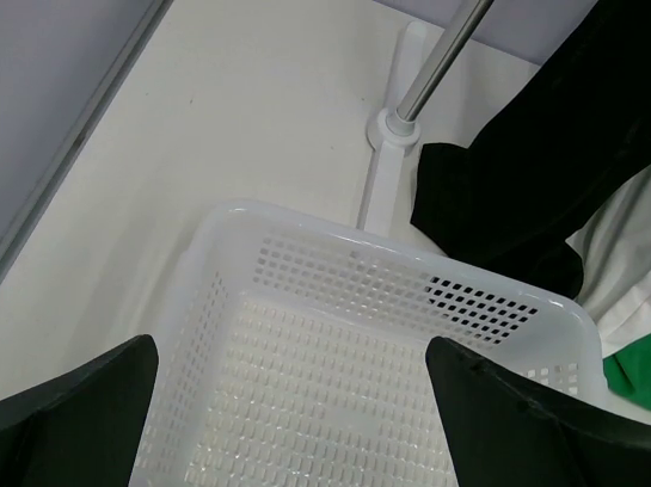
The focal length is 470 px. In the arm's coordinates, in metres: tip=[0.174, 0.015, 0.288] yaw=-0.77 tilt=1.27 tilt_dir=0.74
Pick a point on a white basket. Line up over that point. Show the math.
White basket: pixel (293, 454)
Going straight down, the gripper lands at: (237, 434)
Offset right in the picture ≈ 0.049 m
Offset up in the picture ≈ -0.015 m
Picture right, in the arm's axes = (cos(yaw), sin(yaw)) = (cos(-0.77), sin(-0.77)) = (0.718, -0.696)
Picture up, in the arm's axes = (-sin(yaw), cos(yaw)) = (0.696, 0.718)
Move = offset right × picture right + offset up × picture up = 0.049 × (0.718, -0.696) + (-0.015) × (0.696, 0.718) = (0.025, -0.045) m
Target = tip + move = (0.174, 0.015) + (0.025, -0.045) = (0.199, -0.030) m
Length of the move = √(0.025² + (-0.045)²) = 0.051 m
Lined up before moving (within 0.02 m)? 0.051 ≥ 0.02, so no
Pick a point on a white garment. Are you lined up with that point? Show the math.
White garment: pixel (630, 244)
Going straight down, the gripper lands at: (237, 434)
Offset right in the picture ≈ 0.362 m
Offset up in the picture ≈ 0.178 m
Picture right, in the arm's axes = (cos(yaw), sin(yaw)) = (cos(-0.77), sin(-0.77)) = (0.718, -0.696)
Picture up, in the arm's axes = (-sin(yaw), cos(yaw)) = (0.696, 0.718)
Move = offset right × picture right + offset up × picture up = 0.362 × (0.718, -0.696) + 0.178 × (0.696, 0.718) = (0.384, -0.124) m
Target = tip + move = (0.174, 0.015) + (0.384, -0.124) = (0.558, -0.109) m
Length of the move = √(0.384² + (-0.124)²) = 0.404 m
Lined up (within 0.02 m)? 0.404 ≥ 0.02, so no
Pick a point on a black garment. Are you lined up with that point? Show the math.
Black garment: pixel (499, 203)
Going straight down, the gripper lands at: (237, 434)
Offset right in the picture ≈ 0.242 m
Offset up in the picture ≈ 0.222 m
Picture right, in the arm's axes = (cos(yaw), sin(yaw)) = (cos(-0.77), sin(-0.77)) = (0.718, -0.696)
Picture up, in the arm's axes = (-sin(yaw), cos(yaw)) = (0.696, 0.718)
Move = offset right × picture right + offset up × picture up = 0.242 × (0.718, -0.696) + 0.222 × (0.696, 0.718) = (0.328, -0.009) m
Target = tip + move = (0.174, 0.015) + (0.328, -0.009) = (0.502, 0.006) m
Length of the move = √(0.328² + (-0.009)²) = 0.328 m
Lined up (within 0.02 m)? 0.328 ≥ 0.02, so no
